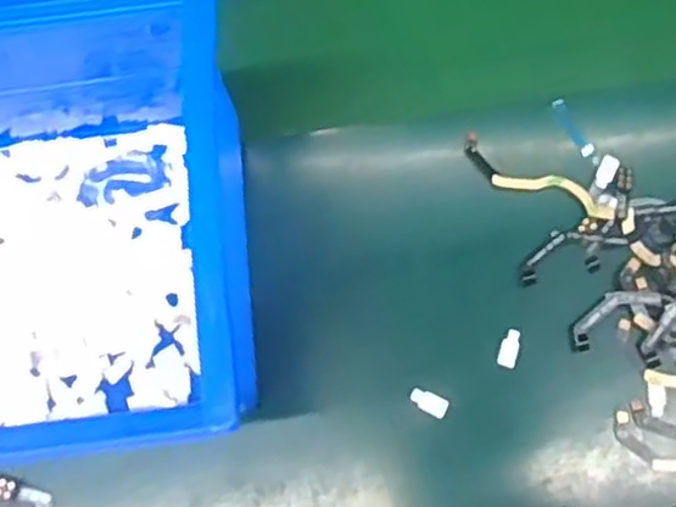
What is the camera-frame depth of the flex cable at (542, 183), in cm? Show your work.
Edges: (463, 149), (614, 220)
Real size across the line of sight: about 5.1 cm
Size in pixels = sqrt((614 - 463)^2 + (220 - 149)^2) = 167 px
Focal length: about 850 px
Depth = focal length * real size / size in pixels = 850 * 5.1 / 167 = 26.0 cm
